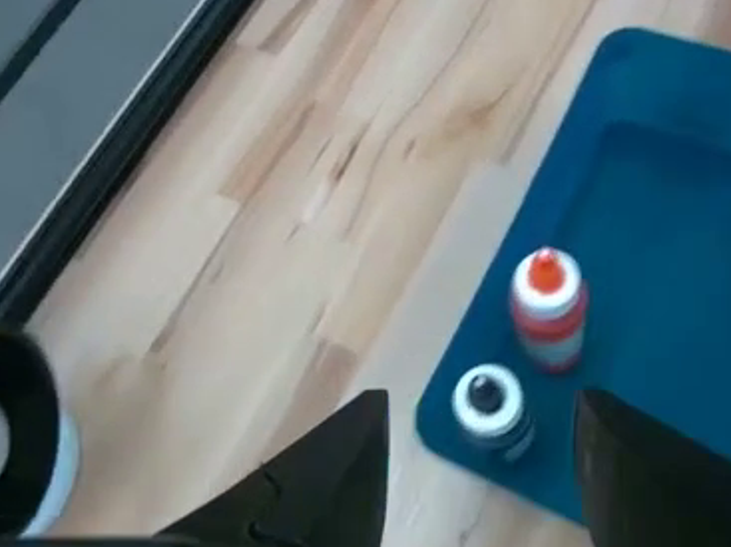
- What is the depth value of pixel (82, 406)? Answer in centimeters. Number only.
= 41.9
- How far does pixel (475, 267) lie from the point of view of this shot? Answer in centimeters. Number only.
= 38.8
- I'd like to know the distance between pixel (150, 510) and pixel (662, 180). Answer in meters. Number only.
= 0.361
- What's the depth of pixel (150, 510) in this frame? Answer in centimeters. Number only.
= 37.9
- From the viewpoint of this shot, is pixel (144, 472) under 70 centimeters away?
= Yep
